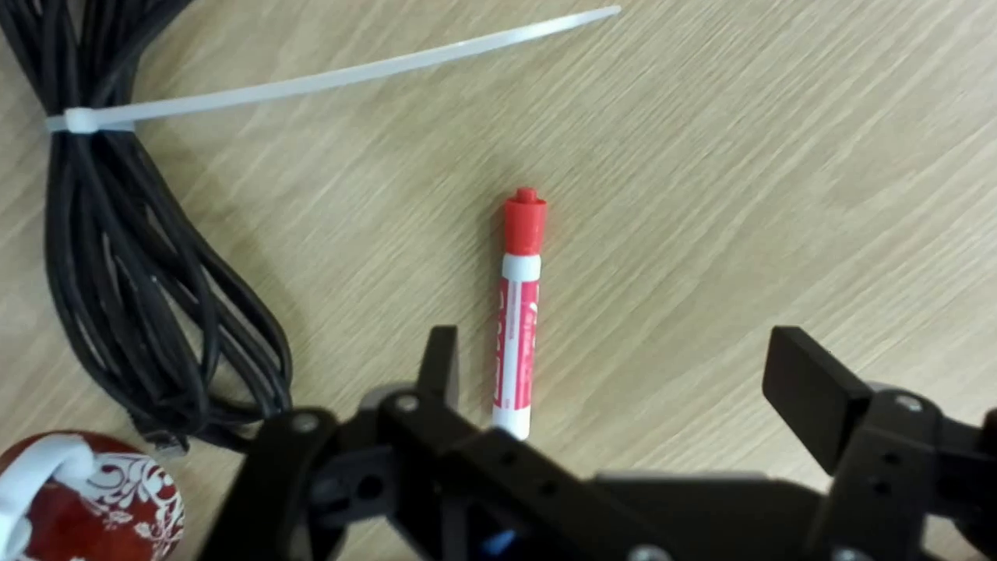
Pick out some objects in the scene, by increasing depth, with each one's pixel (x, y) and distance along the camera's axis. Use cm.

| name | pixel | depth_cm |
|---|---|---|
| white zip tie | [79, 120] | 18.6 |
| black cable bundle | [146, 307] | 19.5 |
| red and white mug | [65, 496] | 22.8 |
| red marker | [525, 214] | 23.6 |

